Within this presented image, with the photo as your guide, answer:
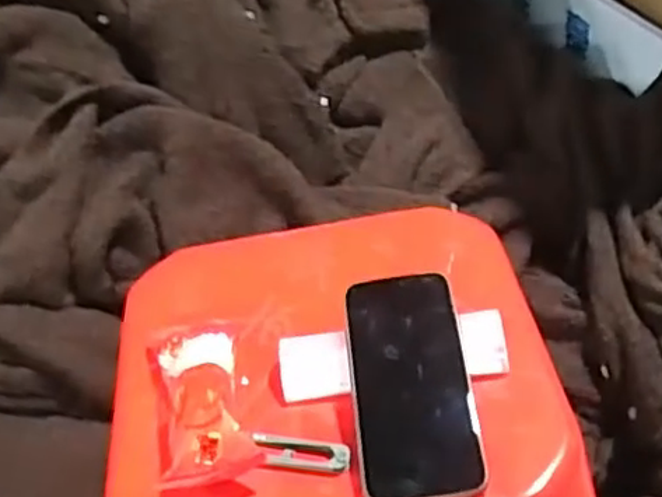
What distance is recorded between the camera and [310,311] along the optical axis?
65.1 centimetres

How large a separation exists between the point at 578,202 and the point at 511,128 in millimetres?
151

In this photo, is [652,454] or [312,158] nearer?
[652,454]

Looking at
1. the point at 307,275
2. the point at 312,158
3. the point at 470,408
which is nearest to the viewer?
the point at 470,408

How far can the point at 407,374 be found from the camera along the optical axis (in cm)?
53.9

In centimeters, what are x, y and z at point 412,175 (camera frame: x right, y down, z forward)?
(10.3, -9.0, 104.3)

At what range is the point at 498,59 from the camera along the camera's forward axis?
119.0 centimetres

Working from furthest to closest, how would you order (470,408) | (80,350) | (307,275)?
(80,350), (307,275), (470,408)

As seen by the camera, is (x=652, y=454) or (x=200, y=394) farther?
(x=652, y=454)

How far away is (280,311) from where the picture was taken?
0.646 meters

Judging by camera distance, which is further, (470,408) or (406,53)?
(406,53)

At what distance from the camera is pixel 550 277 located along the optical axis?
97.4 cm

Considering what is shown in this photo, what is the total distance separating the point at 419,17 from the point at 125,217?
0.486 metres

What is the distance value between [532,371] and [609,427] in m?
0.466

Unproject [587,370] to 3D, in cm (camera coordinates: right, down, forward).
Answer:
(30.2, 14.3, 96.7)

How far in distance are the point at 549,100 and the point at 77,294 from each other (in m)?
0.655

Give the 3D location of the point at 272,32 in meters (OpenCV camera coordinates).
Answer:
(-0.071, -0.266, 1.050)

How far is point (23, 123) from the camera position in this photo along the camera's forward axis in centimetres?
97.3

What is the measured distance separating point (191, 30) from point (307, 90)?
15.5 centimetres

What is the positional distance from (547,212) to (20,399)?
2.067ft

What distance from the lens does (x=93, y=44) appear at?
3.452 feet

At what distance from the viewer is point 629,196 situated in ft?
3.321

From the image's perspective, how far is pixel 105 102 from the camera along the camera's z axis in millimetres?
991
